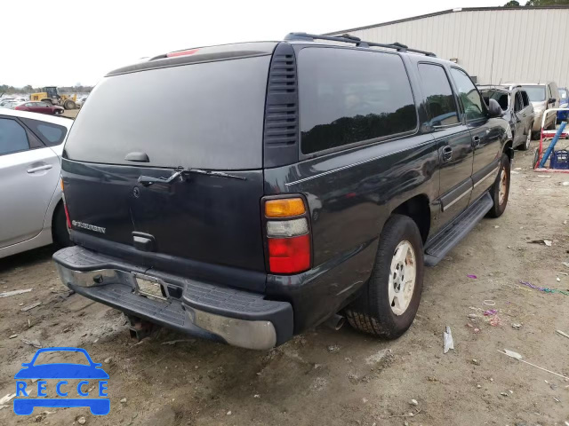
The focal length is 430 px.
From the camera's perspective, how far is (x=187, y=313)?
217 cm

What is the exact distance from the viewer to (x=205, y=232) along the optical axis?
2152 mm

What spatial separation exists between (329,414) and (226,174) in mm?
1420

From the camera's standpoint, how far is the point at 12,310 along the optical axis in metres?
3.64

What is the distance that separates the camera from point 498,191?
5.39m

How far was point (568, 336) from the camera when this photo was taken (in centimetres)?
300

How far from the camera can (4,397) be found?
8.45 ft

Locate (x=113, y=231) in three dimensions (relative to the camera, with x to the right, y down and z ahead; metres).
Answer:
(-1.03, 0.11, 2.57)

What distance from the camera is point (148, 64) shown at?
2578 mm

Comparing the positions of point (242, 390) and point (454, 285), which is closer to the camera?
point (242, 390)

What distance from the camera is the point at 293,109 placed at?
79.9 inches

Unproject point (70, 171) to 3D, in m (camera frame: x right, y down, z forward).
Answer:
(-1.38, -0.27, 2.74)

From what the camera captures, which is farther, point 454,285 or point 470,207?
point 470,207

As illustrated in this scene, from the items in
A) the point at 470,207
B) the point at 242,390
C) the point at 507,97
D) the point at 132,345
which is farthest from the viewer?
the point at 507,97

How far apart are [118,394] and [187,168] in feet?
4.80

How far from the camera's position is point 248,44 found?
2250 mm

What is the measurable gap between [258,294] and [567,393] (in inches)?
74.7

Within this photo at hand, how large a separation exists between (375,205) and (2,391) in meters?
2.54

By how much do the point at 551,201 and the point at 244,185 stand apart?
6134mm

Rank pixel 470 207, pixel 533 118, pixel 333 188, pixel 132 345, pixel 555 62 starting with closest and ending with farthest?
1. pixel 333 188
2. pixel 132 345
3. pixel 470 207
4. pixel 533 118
5. pixel 555 62

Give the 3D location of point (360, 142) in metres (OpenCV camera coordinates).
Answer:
(0.44, -0.41, 2.46)

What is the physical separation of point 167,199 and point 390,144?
4.73ft

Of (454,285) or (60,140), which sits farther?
(60,140)
